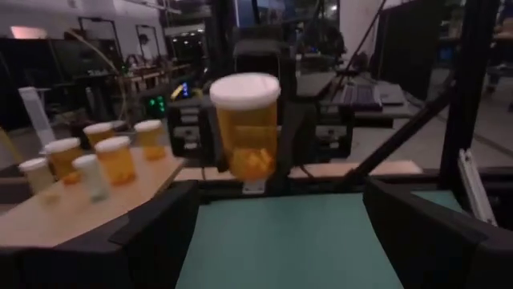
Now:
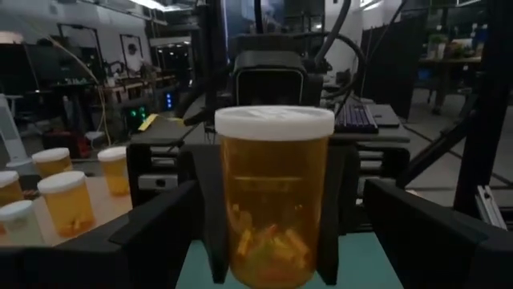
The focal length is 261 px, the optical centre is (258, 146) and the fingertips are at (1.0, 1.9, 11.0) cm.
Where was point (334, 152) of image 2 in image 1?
[293, 108]
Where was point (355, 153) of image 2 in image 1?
[314, 109]
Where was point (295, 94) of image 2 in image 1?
[275, 72]
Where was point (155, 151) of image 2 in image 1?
[183, 111]
